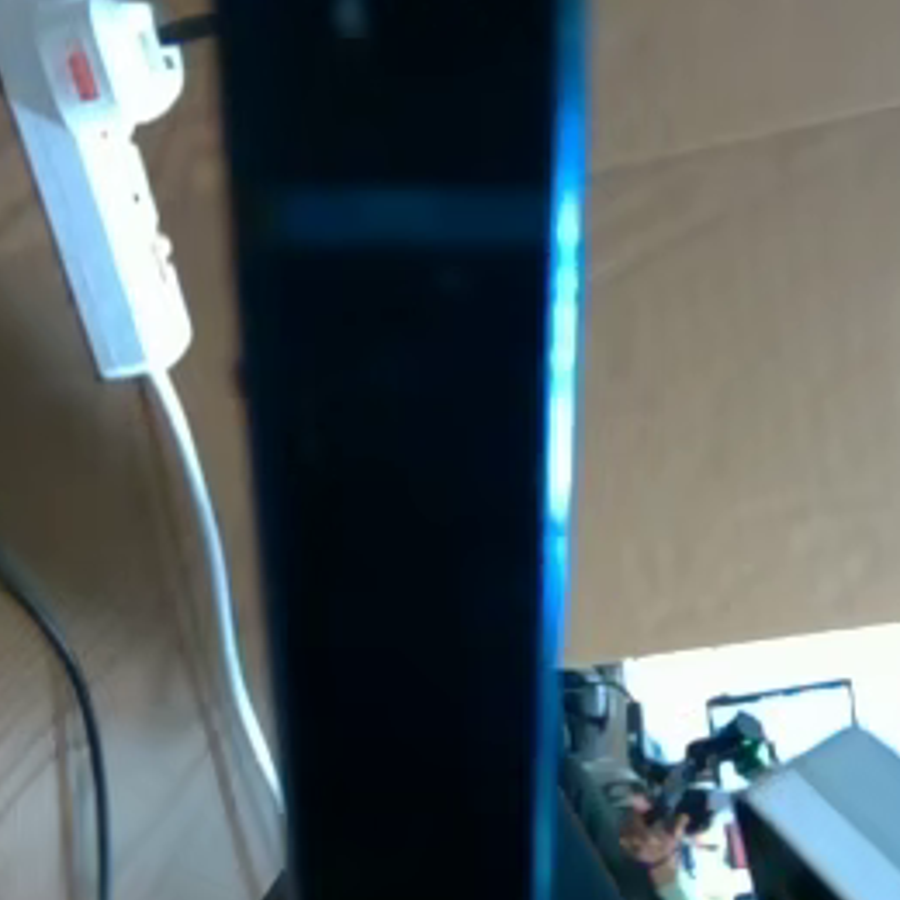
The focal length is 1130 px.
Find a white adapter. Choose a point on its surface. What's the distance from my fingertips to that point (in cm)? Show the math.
Where the fingertips would meet: at (451, 839), depth ≈ 9.5 cm
White adapter: at (88, 64), depth ≈ 42.4 cm
Forward = object depth - fingertip depth = 42.4 - 9.5 = 32.9 cm
Right of the fingertips ≈ -14.1 cm
Down from the fingertips ≈ -17.6 cm
Total distance = sqrt(forward^2 + right^2 + down^2) = sqrt(32.9^2 + (-14.1)^2 + (-17.6)^2) = 39.9 cm
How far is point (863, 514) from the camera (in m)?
0.895
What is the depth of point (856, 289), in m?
0.845
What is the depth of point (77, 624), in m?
0.427
